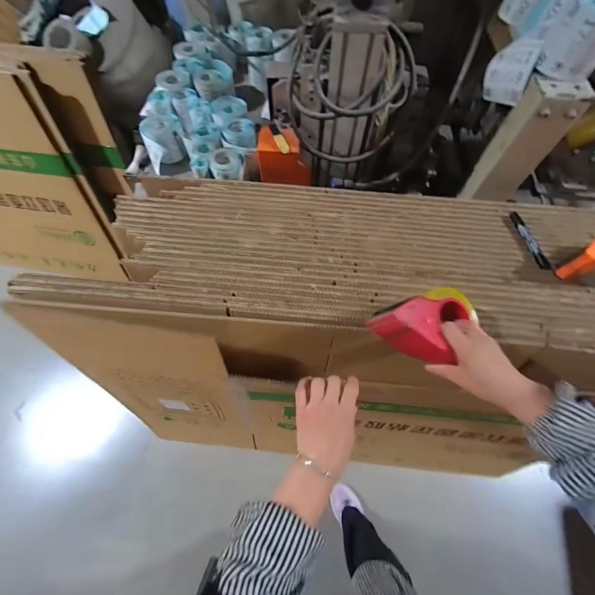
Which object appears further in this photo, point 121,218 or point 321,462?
point 121,218

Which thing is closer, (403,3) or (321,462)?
(321,462)

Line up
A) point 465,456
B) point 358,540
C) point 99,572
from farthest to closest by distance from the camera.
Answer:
point 99,572 → point 465,456 → point 358,540

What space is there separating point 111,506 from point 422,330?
195.6 cm

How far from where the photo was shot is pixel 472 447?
1.017m

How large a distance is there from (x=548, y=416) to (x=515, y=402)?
34 millimetres

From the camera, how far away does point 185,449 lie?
5.918 feet

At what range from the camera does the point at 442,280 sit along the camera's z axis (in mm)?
551

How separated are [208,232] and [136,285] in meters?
0.170

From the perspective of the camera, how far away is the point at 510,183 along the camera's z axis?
586 mm

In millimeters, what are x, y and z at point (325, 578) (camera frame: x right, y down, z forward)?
(95, 945, 983)

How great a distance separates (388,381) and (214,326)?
1.400ft

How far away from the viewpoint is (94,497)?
1.545 meters

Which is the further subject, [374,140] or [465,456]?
[465,456]

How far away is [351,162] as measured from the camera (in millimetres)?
664

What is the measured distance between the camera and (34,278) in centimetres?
54.6

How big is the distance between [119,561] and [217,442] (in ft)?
3.547

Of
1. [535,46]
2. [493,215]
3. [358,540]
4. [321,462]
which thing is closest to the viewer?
[321,462]

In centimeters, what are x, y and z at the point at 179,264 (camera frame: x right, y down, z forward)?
(-22.7, -6.3, 56.5)

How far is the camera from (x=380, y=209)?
2.022 feet

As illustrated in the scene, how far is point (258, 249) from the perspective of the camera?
57.5cm

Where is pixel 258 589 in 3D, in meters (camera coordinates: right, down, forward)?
(-0.038, 0.288, 0.288)

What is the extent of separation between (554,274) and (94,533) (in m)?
2.182
